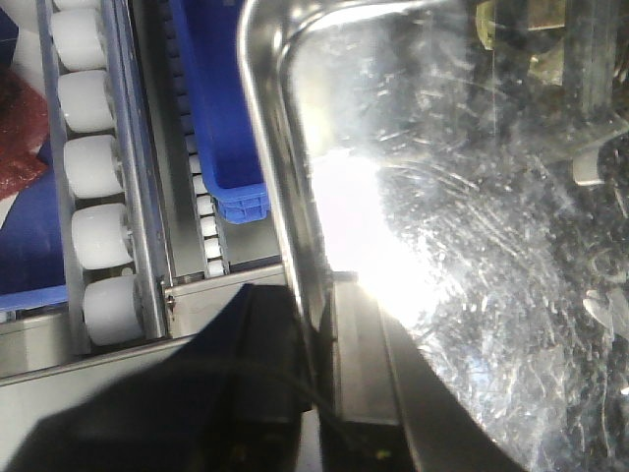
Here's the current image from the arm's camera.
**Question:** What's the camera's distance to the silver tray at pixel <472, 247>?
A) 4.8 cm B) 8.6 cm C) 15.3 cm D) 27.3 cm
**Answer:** C

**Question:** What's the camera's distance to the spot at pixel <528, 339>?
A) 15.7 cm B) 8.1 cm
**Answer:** A

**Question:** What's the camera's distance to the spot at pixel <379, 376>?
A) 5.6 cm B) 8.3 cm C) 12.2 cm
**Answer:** B

